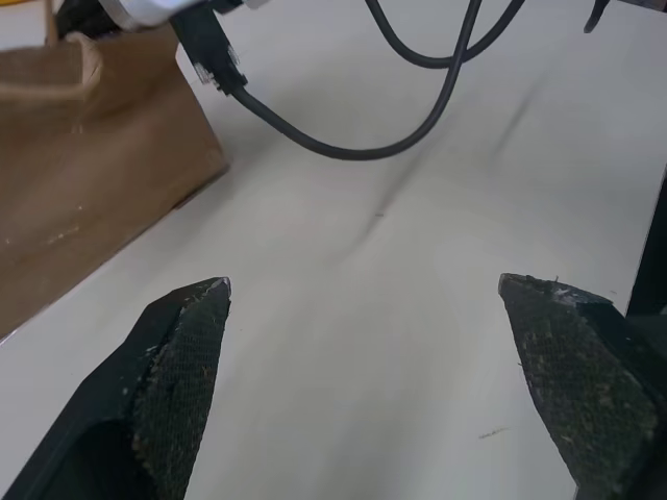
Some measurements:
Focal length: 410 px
The bag at (84,156) is less than 33 cm from camera, true? -> Yes
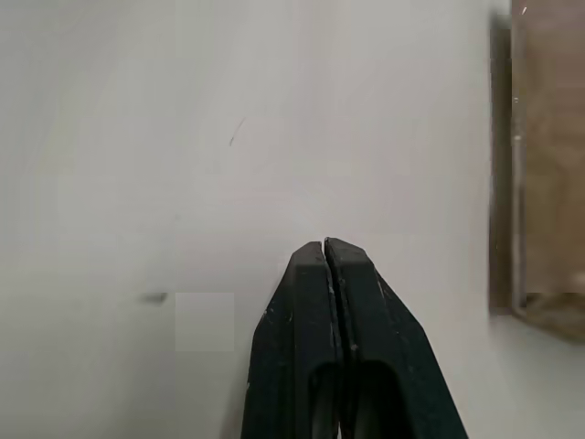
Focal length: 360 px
The spot at (497,328) is less than 15 cm from camera, true? -> Yes
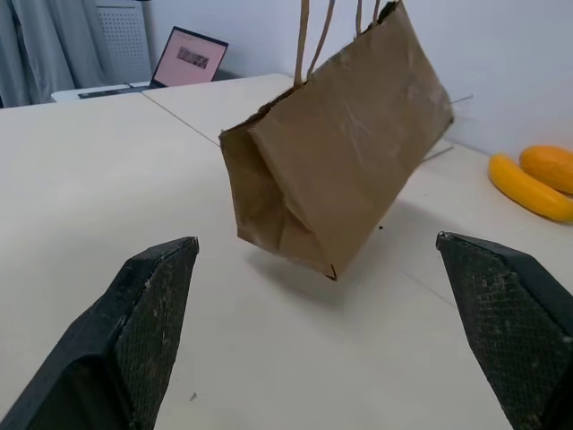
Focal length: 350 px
The spot at (369,161) is less than 22 cm from camera, true? -> No
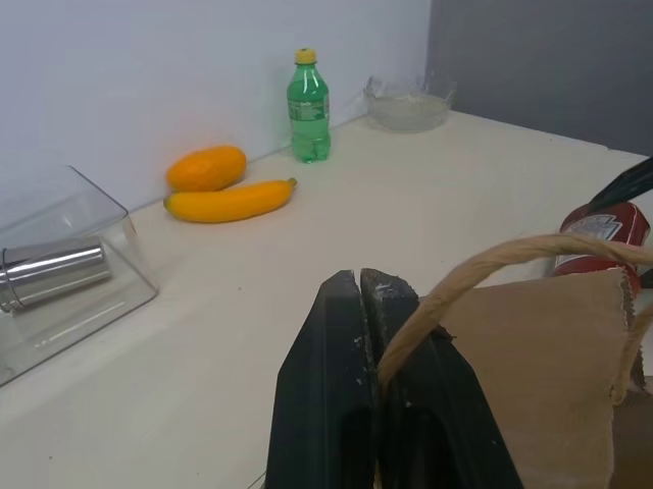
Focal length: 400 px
The spot at (292,359) is less than 10 cm from camera, true? -> Yes
